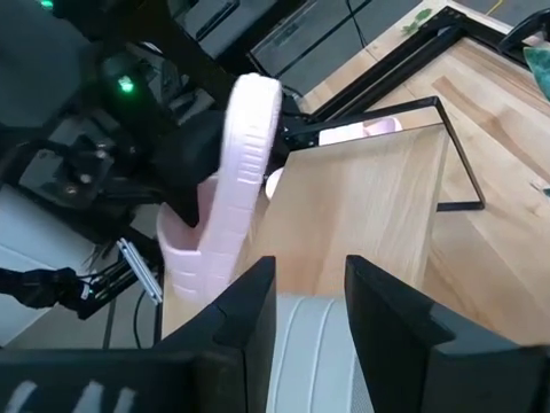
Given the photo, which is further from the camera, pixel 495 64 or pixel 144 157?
pixel 495 64

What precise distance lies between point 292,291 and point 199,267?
108 millimetres

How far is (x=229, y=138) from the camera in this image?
230mm

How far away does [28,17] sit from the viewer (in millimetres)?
171

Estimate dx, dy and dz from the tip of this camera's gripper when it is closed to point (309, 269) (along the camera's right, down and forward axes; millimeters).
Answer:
(22, 42, 251)

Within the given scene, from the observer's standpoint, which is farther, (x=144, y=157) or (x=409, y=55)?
(x=409, y=55)

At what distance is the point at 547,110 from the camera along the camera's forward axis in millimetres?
460

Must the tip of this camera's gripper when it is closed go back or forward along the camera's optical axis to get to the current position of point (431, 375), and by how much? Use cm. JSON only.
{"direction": "back", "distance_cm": 5.1}

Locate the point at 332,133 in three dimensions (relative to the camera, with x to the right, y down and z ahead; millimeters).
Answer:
(99, -124, 633)

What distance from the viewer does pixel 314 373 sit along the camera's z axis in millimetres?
229

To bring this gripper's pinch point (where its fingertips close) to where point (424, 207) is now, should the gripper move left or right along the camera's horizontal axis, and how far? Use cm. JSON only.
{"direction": "right", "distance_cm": 11.7}

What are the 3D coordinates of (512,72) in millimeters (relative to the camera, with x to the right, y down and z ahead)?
(344, -193, 527)

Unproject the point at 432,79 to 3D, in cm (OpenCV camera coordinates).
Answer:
(26.7, -21.5, 62.3)

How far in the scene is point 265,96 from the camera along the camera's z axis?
0.769 ft

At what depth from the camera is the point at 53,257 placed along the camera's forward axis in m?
2.891

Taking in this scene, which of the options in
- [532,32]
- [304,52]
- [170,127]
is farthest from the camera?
[304,52]

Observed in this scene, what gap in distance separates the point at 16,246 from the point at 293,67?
8.345 ft

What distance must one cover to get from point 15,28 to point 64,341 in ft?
10.335

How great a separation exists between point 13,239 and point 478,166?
3.146m

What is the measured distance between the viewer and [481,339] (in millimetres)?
60

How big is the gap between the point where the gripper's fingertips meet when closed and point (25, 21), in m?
0.176

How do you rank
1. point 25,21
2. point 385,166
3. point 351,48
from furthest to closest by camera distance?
point 351,48
point 385,166
point 25,21

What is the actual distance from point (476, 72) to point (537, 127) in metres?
0.160

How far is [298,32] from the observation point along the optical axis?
10.808ft

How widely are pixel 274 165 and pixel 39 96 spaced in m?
0.527

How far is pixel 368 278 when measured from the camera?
87mm

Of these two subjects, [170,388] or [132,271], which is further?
[132,271]
